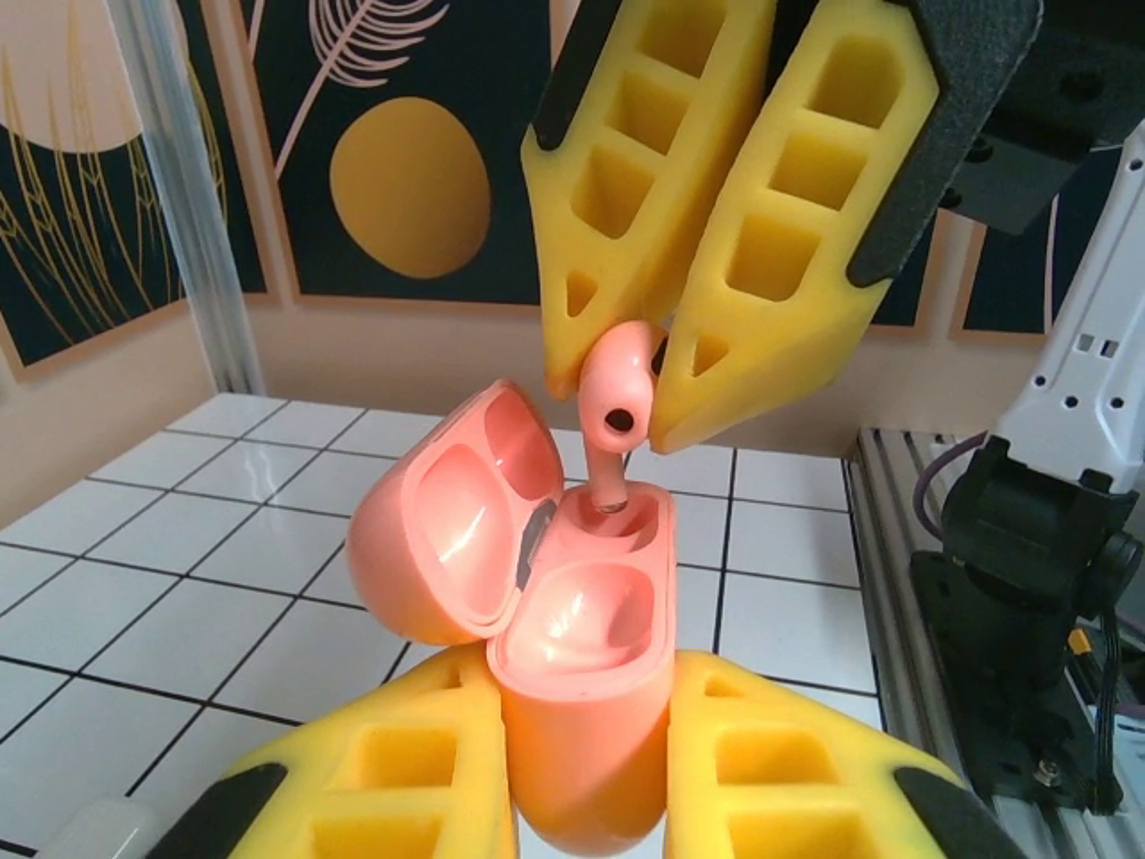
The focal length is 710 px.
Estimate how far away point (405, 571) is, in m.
0.07
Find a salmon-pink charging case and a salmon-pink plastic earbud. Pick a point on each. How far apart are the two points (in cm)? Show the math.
Salmon-pink charging case: pixel (471, 546), depth ≈ 8.8 cm
Salmon-pink plastic earbud: pixel (618, 380), depth ≈ 10.0 cm
Gap in the image plane ≈ 2.9 cm
Depth gap = 10.0 − 8.8 = 1.2 cm
Distance = √(gap in the image plane² + depth gap²) = √(2.9² + 1.2²) = 3.1 cm
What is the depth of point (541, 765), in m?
0.08
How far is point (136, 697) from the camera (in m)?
0.44
